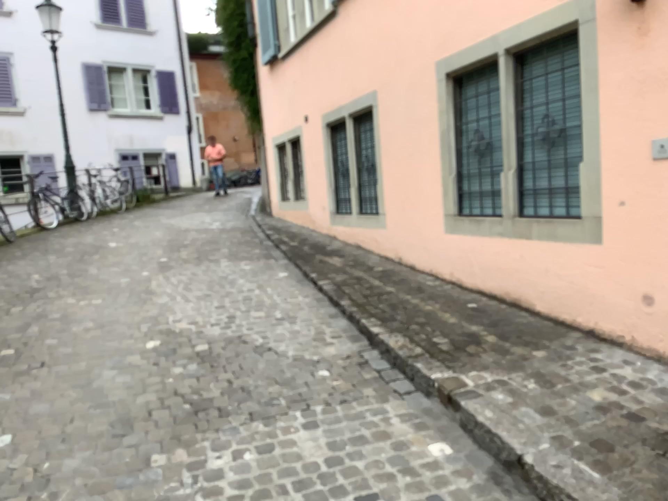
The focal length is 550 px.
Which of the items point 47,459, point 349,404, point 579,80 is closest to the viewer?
point 47,459

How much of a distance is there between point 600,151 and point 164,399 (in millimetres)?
2746

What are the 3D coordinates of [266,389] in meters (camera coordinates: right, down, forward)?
(-0.34, 0.76, 2.99)

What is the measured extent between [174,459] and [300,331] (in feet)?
5.18

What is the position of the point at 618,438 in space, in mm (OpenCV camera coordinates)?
(1151, 745, 2166)

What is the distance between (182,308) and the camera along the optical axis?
174 inches

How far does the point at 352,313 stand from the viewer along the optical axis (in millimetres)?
4027

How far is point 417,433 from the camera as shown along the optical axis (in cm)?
251

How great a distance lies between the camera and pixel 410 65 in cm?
487

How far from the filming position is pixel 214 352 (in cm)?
351

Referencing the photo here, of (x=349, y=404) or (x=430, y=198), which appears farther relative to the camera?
(x=430, y=198)

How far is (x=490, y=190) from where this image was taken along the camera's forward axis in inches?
161

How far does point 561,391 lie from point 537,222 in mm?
1380

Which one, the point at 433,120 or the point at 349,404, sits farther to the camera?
the point at 433,120

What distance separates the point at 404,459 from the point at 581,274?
172 cm

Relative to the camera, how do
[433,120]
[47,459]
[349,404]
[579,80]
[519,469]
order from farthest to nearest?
[433,120], [579,80], [349,404], [47,459], [519,469]

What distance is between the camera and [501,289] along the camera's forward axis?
13.1 ft

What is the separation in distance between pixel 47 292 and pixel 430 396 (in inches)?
150

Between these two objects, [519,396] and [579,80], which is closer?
[519,396]

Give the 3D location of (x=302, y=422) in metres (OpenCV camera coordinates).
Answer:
(-0.12, 0.83, 2.62)

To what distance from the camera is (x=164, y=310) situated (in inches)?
172

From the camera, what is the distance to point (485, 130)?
4105 mm

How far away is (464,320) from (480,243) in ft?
2.67
